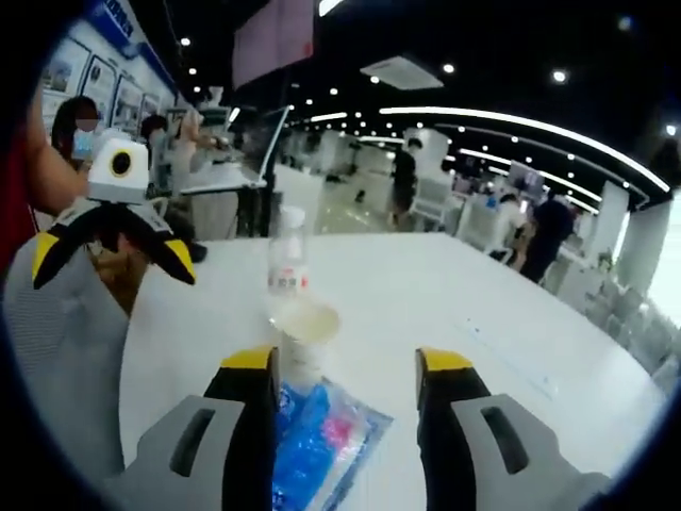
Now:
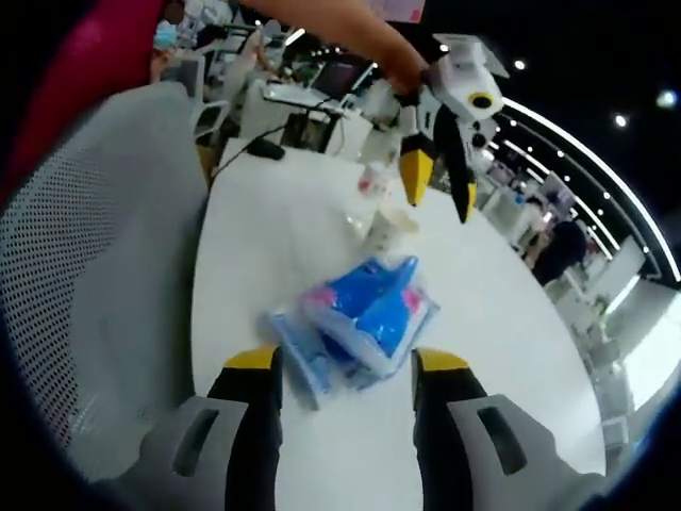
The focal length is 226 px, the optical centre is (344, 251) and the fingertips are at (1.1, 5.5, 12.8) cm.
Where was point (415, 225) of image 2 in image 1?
[335, 321]
